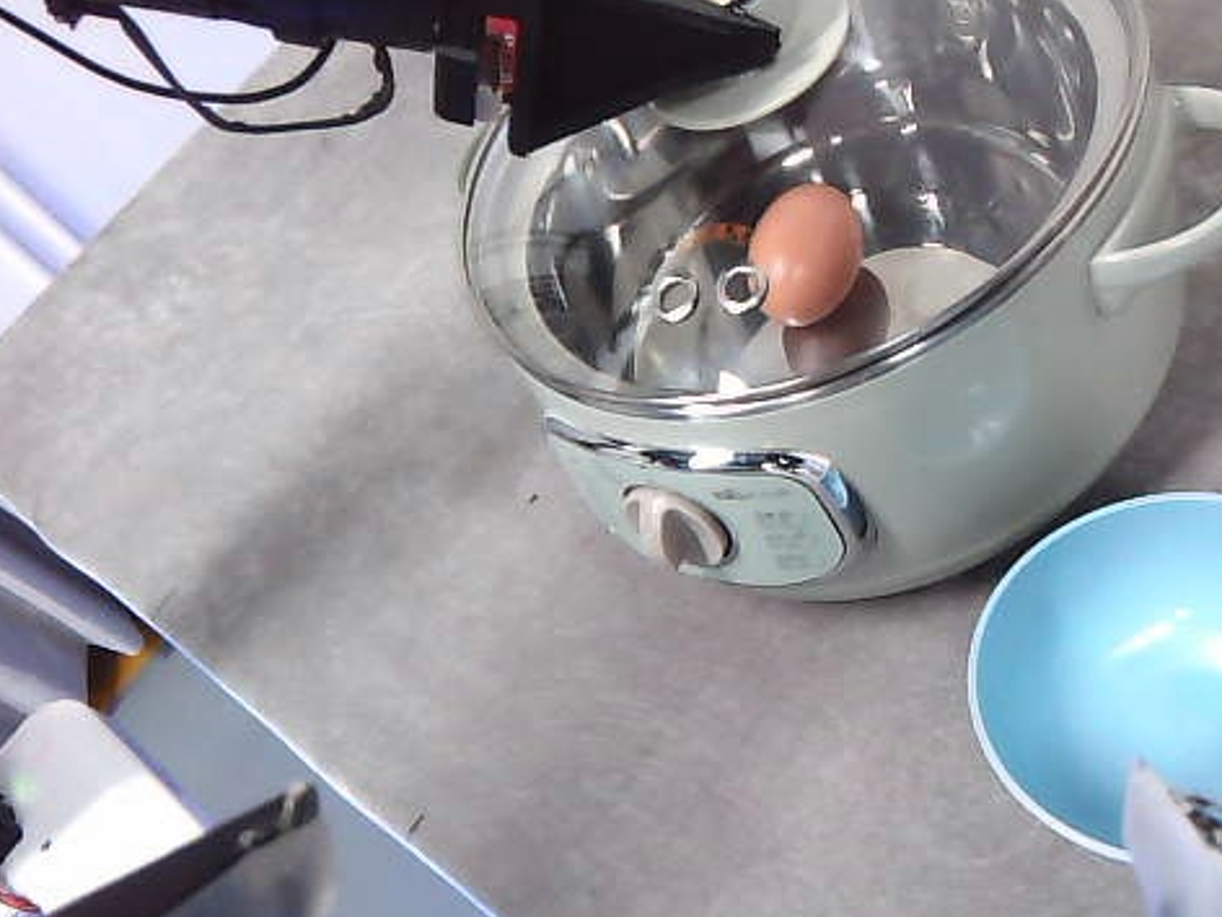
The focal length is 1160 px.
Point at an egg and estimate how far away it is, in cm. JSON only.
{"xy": [809, 234], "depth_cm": 43.4}
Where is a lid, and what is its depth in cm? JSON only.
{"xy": [969, 110], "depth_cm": 44.8}
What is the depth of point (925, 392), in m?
0.34
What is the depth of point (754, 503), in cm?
36.5
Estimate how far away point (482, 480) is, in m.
0.56
